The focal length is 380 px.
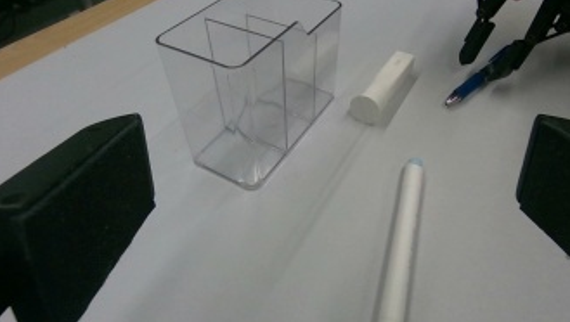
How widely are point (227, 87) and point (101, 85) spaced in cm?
21.2

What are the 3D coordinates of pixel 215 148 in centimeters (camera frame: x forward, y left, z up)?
(25.5, 4.6, 0.9)

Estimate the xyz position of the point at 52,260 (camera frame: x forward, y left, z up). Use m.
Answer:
(0.062, 0.037, -0.016)

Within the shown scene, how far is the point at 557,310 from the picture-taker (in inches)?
7.90

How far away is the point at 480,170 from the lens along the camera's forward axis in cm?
26.9

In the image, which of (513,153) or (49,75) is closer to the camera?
(513,153)

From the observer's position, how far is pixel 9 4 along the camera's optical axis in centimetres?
186.9

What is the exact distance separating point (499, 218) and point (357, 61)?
0.20m

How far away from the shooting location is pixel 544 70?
0.35m

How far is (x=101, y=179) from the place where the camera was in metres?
0.07

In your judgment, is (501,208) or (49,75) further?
(49,75)

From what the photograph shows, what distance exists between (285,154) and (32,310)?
228mm

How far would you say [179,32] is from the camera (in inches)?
9.03

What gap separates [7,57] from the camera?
43.5cm

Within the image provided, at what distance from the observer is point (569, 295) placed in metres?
0.21

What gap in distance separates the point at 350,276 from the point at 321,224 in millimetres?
39

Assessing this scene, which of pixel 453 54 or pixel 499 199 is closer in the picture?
pixel 499 199
